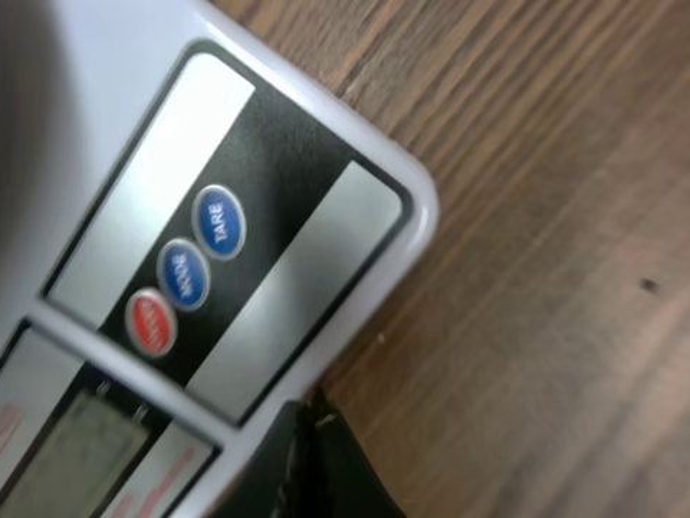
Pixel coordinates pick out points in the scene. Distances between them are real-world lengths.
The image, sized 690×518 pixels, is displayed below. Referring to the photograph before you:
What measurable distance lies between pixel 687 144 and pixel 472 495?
3.82 inches

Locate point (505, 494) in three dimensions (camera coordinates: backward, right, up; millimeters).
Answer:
(-122, 41, -60)

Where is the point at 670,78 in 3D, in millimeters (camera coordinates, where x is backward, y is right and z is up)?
(-103, 69, 38)

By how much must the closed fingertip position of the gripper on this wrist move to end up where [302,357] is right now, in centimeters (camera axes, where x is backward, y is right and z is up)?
(-1.1, -0.3, 1.2)

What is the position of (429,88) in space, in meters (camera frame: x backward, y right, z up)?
(-0.108, 0.019, 0.039)

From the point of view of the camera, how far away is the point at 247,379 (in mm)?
107

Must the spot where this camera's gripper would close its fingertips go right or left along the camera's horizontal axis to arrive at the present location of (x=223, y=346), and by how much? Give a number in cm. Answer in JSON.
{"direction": "left", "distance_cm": 2.1}

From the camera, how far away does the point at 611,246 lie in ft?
0.360

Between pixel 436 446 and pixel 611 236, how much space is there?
66mm

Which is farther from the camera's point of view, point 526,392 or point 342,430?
point 526,392

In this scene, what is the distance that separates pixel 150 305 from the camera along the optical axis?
10.3 centimetres

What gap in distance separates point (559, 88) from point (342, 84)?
4.8 cm

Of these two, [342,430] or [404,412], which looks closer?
[342,430]

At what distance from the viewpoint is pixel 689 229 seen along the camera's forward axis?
108 millimetres

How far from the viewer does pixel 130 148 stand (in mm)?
95

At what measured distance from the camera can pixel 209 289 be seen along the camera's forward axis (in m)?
0.102

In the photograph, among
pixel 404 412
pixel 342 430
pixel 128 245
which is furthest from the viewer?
pixel 404 412

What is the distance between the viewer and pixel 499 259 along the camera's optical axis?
112mm

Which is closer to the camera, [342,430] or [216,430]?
[342,430]

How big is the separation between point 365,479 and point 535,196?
76 mm

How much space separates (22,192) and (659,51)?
0.140 metres

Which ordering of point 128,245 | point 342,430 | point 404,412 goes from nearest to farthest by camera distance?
point 342,430, point 128,245, point 404,412

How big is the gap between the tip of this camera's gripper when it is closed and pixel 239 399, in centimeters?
2.3

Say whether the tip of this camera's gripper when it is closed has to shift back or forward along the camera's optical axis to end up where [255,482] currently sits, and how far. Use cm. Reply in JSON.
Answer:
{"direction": "back", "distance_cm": 3.3}

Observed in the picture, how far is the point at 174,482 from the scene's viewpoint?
114 millimetres

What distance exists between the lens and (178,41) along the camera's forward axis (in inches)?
3.57
